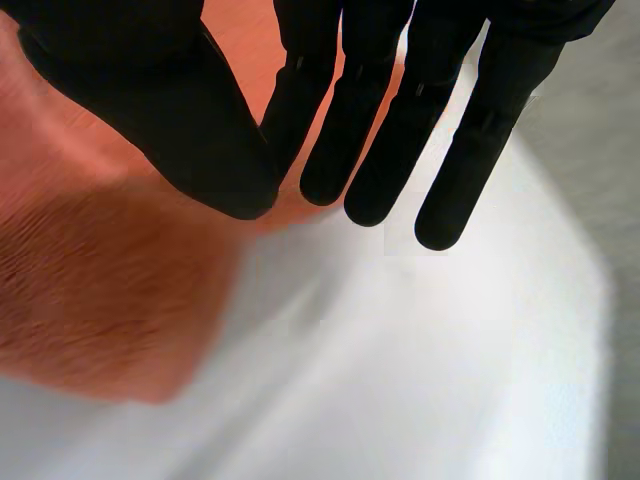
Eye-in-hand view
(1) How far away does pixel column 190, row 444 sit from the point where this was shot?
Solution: 0.158 m.
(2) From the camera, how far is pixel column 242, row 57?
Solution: 0.265 m.
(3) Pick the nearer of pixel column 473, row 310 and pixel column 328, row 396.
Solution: Pixel column 328, row 396.
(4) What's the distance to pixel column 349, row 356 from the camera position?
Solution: 0.222 m.
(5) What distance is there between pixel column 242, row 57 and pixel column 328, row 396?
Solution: 0.220 m.
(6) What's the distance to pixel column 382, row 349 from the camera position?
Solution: 0.238 m.
